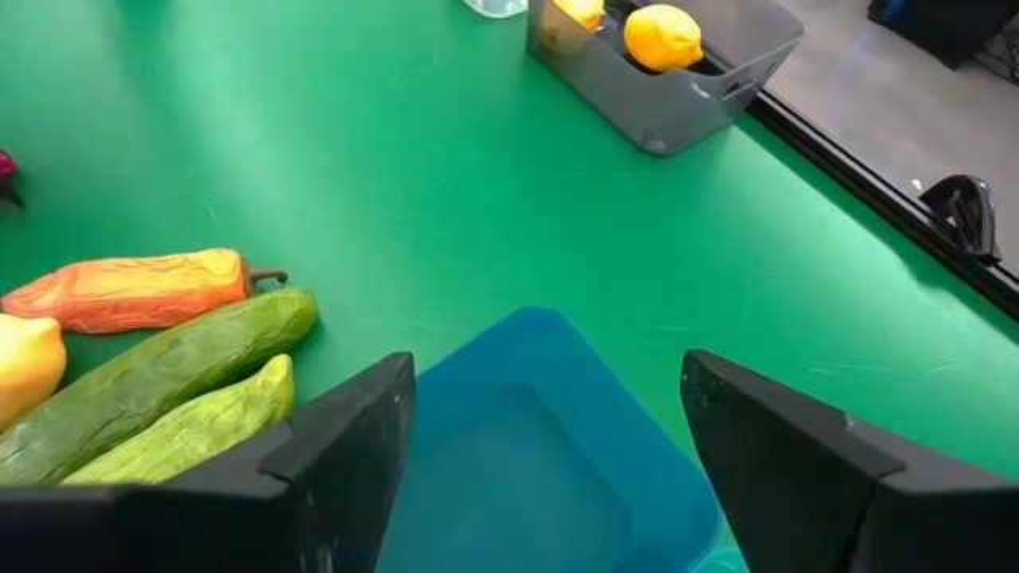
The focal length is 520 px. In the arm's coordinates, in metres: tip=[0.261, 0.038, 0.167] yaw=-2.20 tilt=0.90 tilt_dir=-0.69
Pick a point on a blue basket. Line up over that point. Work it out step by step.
Blue basket: pixel (542, 462)
Where the gripper would land: (504, 502)
Gap right in the picture ≈ 0.021 m
Gap up in the picture ≈ 0.021 m
Picture right, in the arm's axes = (cos(yaw), sin(yaw)) = (cos(-2.20), sin(-2.20)) = (-0.589, -0.808)
Picture up, in the arm's axes = (-sin(yaw), cos(yaw)) = (0.808, -0.589)
Move = gap right · picture right + gap up · picture up = 0.021 · (-0.589, -0.808) + 0.021 · (0.808, -0.589) = (0.005, -0.029) m
New position = tip + move = (0.261, 0.038) + (0.005, -0.029) = (0.266, 0.009) m
Length of the move = √(0.005² + (-0.029)²) = 0.029 m
Lined up already (within 0.02 m)? 0.029 ≥ 0.02, so no
